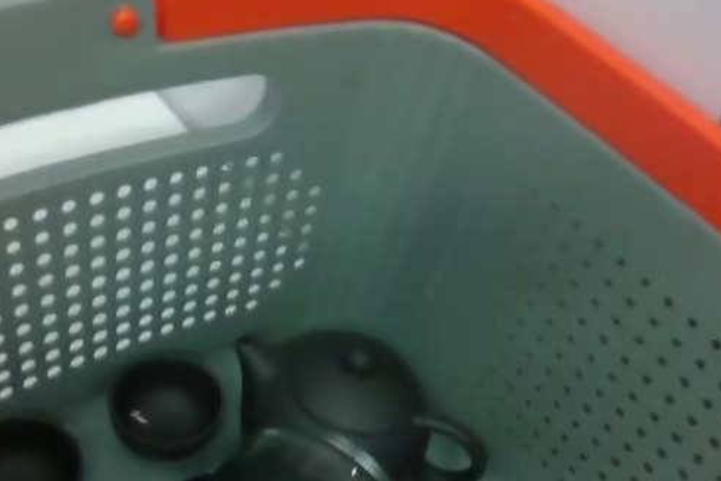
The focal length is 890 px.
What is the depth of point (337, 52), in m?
0.307
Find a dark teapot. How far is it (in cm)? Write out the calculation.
Pixel: (325, 384)
Opposite edges: (241, 365), (478, 440)
Size in the image = sqrt((478 - 241)^2 + (440 - 365)^2) = 249 px
True size ≈ 10.2 cm
Distance = focal length * true size / size in the image = 890 * 10.2 / 249 = 36.5 cm
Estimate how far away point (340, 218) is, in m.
0.373
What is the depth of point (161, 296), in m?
0.357
